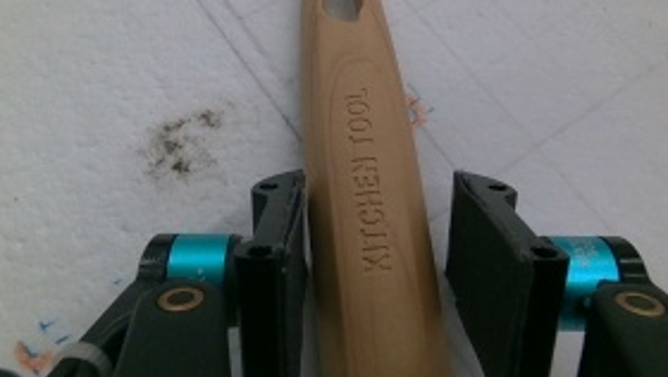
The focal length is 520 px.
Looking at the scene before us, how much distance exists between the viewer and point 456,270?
0.09m

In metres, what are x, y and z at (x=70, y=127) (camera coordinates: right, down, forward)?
(-0.065, -0.015, 0.127)

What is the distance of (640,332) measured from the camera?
0.06 metres

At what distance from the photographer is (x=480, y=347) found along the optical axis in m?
0.08

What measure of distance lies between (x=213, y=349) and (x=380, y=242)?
4.7 centimetres

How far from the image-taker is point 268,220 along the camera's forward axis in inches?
3.12

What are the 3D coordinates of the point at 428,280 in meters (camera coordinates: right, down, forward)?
(0.016, 0.016, 0.090)

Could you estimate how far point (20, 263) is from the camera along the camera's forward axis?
0.376ft

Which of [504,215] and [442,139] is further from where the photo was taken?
[442,139]

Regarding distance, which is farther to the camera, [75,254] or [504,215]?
[75,254]

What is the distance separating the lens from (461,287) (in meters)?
0.09

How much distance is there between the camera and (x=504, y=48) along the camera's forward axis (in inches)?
5.33

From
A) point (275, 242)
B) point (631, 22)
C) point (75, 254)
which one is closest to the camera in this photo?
point (275, 242)

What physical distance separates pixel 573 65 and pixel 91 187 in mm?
124

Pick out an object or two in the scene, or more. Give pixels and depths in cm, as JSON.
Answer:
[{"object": "wooden handle", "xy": [373, 227], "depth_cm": 10.0}]

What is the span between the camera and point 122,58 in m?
0.14
